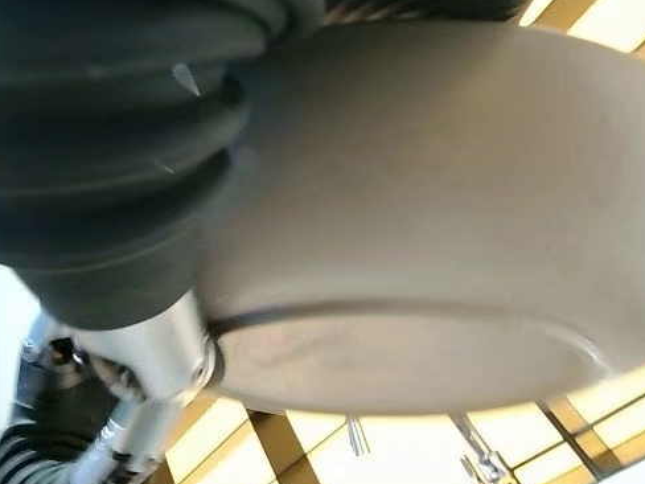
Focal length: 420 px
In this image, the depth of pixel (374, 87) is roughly 4.8 in.
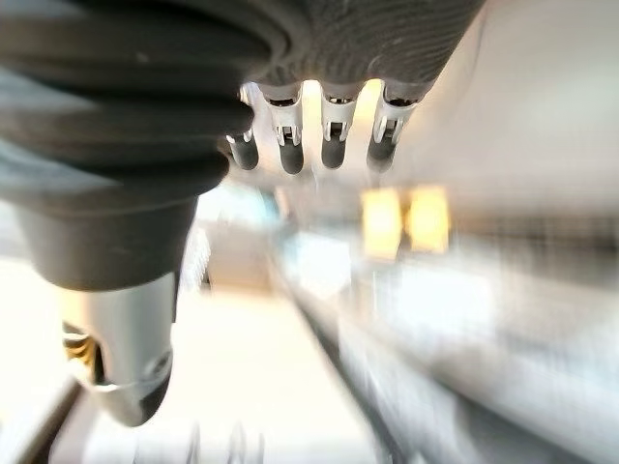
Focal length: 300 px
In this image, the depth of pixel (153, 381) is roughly 3.7 in.
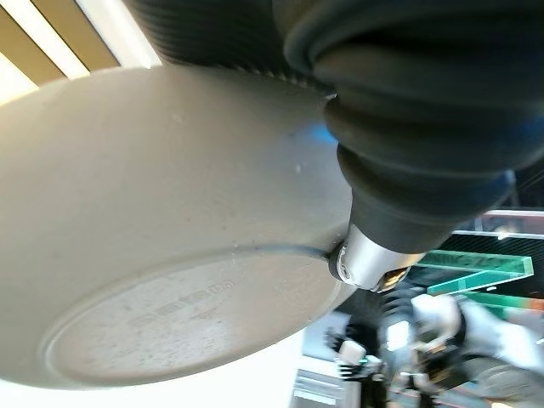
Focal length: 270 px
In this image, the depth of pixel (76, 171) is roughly 3.3 in.
